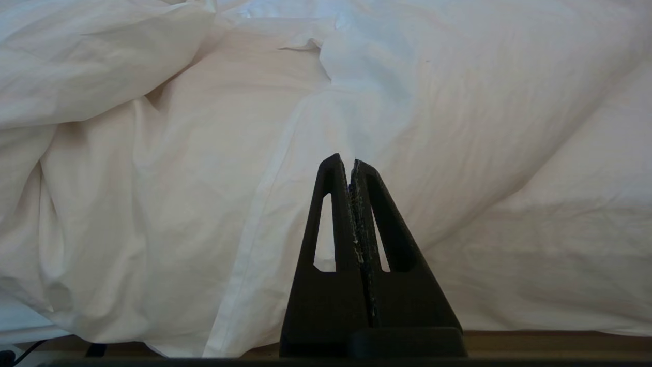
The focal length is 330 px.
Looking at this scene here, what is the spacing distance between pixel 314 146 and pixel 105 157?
0.637ft

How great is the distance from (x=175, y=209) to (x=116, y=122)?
0.115 m

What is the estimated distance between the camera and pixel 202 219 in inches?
11.43

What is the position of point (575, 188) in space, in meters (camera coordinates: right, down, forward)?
(0.255, 0.005, 0.341)

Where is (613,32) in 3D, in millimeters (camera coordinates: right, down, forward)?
(296, -156, 345)

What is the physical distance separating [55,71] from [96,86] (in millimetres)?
30

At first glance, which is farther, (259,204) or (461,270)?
(461,270)

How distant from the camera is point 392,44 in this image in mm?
349

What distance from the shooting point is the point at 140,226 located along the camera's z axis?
29.7 centimetres

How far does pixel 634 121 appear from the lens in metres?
0.386

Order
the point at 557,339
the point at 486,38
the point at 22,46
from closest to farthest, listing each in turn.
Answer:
1. the point at 22,46
2. the point at 486,38
3. the point at 557,339

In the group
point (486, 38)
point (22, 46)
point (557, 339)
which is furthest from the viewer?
point (557, 339)

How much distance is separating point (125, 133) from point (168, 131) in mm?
42

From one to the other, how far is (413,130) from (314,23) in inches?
13.01

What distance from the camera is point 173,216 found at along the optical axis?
0.293m

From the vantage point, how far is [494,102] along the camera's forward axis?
29.8cm

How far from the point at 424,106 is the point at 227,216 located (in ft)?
0.630

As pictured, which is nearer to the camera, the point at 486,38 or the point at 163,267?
the point at 163,267

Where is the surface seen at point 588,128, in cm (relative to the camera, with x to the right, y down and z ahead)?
(29.3, -6.1, 37.1)

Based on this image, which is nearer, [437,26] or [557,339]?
[437,26]

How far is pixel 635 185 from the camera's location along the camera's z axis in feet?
1.114

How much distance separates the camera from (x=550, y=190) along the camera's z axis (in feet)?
1.116

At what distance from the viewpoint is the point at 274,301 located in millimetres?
271
